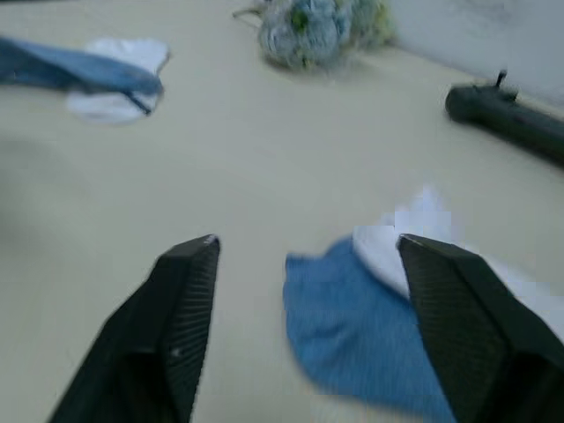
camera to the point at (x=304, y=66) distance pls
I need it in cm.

about 45.5 centimetres

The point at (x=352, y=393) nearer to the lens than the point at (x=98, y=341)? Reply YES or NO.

NO

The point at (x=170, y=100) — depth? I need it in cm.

about 36.4 centimetres

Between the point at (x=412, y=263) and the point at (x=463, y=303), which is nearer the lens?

the point at (x=463, y=303)

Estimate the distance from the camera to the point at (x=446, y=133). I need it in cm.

about 40.2 centimetres

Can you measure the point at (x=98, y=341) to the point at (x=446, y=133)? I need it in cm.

about 42.5 centimetres

